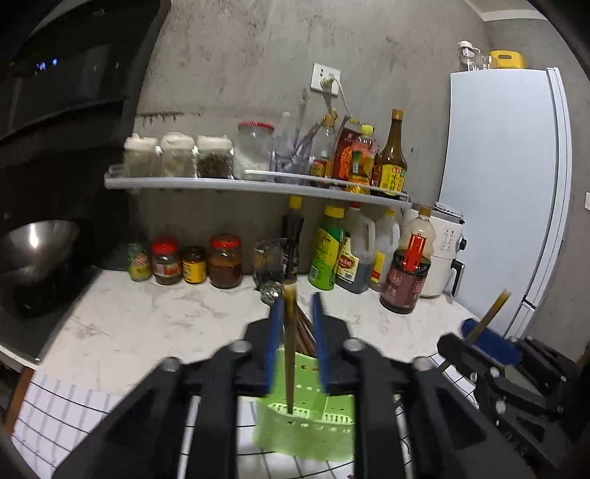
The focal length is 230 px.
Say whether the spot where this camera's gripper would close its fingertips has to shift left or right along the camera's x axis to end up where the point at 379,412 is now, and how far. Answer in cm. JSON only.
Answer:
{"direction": "right", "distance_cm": 2.4}

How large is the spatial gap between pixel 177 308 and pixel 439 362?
0.622 metres

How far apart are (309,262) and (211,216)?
0.329 m

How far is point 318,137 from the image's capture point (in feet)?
1.711

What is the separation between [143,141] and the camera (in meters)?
0.383

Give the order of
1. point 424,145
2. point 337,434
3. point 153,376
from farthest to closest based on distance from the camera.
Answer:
1. point 424,145
2. point 337,434
3. point 153,376

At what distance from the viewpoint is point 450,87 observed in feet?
2.001

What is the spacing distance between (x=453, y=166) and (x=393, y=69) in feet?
1.426

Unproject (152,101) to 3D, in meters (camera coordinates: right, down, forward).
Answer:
(-0.381, -0.394, 0.423)

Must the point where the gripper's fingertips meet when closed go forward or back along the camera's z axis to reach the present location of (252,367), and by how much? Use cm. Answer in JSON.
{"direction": "back", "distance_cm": 6.0}

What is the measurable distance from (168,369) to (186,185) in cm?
43.9

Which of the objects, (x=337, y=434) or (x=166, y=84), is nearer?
(x=337, y=434)

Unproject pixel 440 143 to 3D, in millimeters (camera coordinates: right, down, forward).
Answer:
(589, -424, 708)

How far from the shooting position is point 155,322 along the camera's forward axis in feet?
1.343

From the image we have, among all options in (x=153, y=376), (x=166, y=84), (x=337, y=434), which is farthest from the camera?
(x=166, y=84)

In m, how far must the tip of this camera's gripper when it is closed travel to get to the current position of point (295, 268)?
0.530

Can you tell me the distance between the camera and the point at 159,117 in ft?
1.477

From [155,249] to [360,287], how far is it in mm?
597

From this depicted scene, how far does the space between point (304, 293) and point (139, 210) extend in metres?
0.527

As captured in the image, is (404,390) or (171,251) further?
(171,251)

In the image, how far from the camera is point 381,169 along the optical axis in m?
0.570

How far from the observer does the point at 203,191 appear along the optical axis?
0.559m

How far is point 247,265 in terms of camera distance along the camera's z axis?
2.190ft

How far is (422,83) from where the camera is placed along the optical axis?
1.941 ft

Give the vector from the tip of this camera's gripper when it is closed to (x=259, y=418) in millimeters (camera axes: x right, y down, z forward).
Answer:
(-37, 144, 58)

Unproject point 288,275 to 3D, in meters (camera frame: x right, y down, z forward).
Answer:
(-0.017, 0.080, 0.655)
